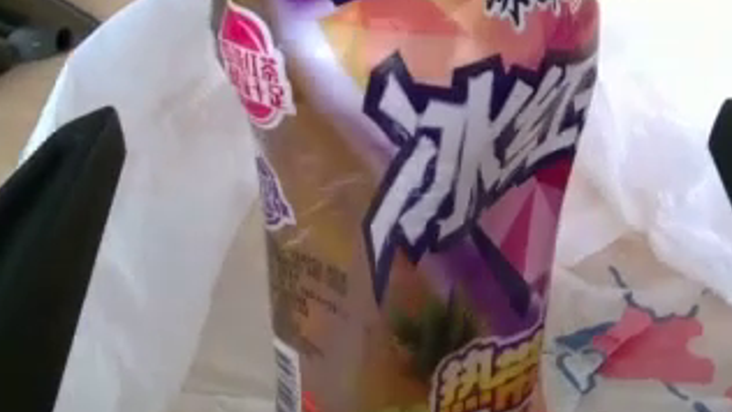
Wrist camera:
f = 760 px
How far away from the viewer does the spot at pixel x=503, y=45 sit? About 3.8in.
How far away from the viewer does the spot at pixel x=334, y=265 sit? About 4.6in.
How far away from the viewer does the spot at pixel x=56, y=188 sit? About 3.8in.
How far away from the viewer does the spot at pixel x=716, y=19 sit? About 9.2in.
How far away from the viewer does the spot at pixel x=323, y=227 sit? About 4.5in.
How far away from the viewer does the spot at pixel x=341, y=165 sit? About 4.1in.
